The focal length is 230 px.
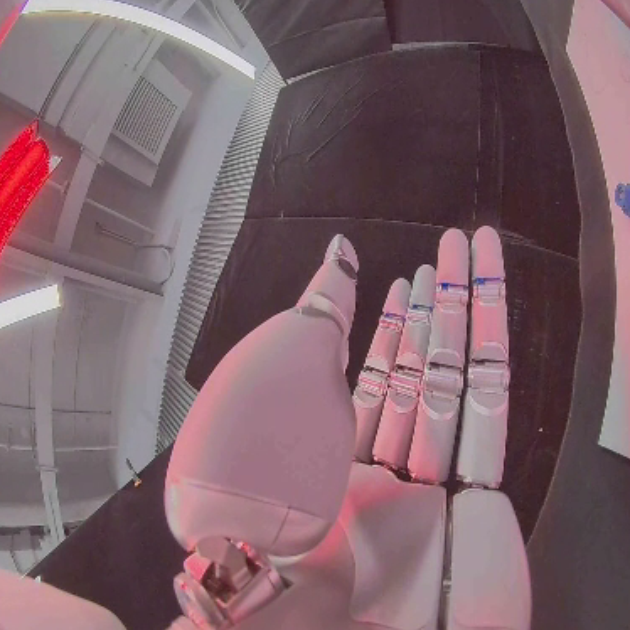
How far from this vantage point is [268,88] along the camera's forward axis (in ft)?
4.232

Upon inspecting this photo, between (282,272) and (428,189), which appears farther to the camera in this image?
(282,272)

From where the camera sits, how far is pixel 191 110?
1.545 m

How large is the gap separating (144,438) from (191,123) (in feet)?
6.742

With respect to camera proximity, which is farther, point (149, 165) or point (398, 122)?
point (149, 165)

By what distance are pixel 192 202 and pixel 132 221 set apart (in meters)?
0.644

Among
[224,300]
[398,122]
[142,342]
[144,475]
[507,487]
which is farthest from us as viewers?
[142,342]

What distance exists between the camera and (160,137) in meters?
1.465

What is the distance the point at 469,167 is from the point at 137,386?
218.8 cm

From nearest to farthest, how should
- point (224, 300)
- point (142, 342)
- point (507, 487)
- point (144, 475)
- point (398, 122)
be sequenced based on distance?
point (507, 487) → point (144, 475) → point (398, 122) → point (224, 300) → point (142, 342)

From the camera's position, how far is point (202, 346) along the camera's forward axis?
103.2cm

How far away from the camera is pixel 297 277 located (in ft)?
2.753

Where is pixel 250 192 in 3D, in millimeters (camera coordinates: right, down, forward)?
(-340, -511, 1104)

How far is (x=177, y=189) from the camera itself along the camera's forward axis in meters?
1.494

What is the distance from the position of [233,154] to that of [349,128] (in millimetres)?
843

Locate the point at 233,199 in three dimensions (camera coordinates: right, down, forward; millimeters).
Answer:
(-468, -529, 1199)

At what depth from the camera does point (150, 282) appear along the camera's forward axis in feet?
4.914

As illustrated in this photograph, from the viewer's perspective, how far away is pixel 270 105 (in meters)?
1.222

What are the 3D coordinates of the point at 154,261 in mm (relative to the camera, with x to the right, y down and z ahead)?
(-1254, -343, 1514)

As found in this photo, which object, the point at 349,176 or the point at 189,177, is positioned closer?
the point at 349,176

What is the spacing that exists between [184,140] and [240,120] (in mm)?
577

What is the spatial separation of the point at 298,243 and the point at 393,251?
0.365 meters

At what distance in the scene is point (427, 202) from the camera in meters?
0.649
